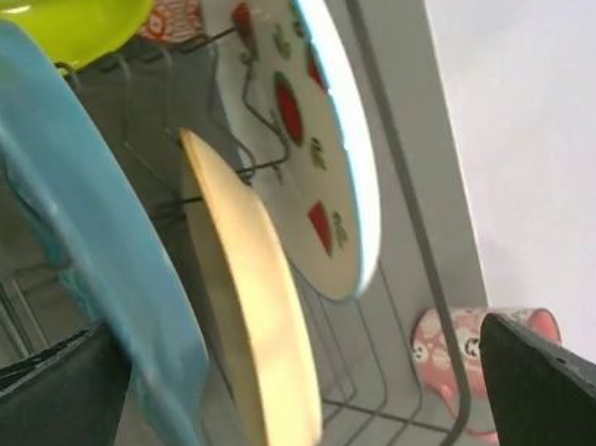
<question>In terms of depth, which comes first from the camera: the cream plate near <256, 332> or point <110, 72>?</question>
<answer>The cream plate near <256, 332></answer>
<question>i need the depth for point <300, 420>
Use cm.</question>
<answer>About 21 centimeters</answer>
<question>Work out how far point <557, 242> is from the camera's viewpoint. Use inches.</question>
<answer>About 24 inches</answer>
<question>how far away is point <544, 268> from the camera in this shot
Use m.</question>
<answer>About 0.62 meters</answer>
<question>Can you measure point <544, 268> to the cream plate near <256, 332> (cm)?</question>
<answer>About 51 centimeters</answer>
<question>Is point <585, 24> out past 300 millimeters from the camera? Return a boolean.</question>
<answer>True</answer>
